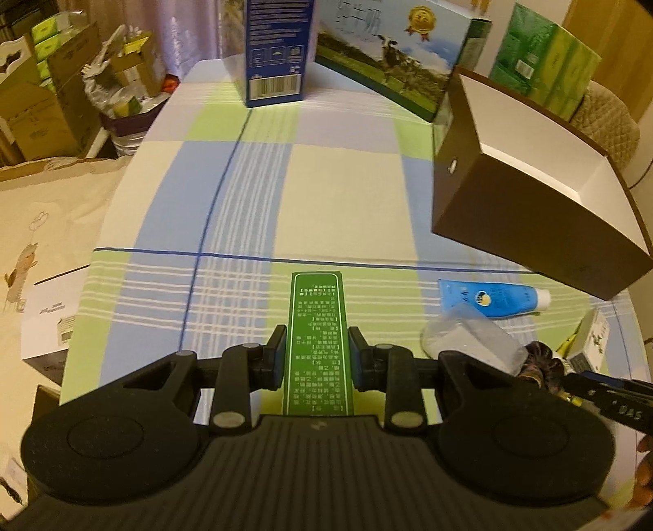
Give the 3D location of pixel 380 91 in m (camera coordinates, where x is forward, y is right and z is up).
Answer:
(0.475, 0.111, 0.298)

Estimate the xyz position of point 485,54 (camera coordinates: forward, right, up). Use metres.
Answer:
(0.404, 0.309, 0.377)

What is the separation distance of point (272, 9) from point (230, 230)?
288 millimetres

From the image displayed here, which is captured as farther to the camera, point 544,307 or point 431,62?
point 431,62

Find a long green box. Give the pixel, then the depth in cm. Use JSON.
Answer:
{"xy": [316, 327], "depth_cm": 13.9}

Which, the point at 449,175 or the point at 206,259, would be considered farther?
the point at 449,175

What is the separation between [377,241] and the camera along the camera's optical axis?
31.3 centimetres

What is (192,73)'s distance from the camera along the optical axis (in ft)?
1.516

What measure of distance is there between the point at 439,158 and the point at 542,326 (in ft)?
0.815

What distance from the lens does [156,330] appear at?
236 millimetres

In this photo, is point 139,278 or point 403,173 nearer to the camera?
point 139,278

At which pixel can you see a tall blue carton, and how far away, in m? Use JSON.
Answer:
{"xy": [276, 49], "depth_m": 0.341}

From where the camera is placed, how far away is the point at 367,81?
482 mm

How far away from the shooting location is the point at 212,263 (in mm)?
278

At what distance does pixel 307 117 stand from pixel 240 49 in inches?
5.69

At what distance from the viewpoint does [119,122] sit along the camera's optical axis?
742mm

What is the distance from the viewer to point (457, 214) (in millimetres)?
291

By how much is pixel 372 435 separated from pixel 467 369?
0.045 meters

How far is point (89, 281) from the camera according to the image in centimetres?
24.6
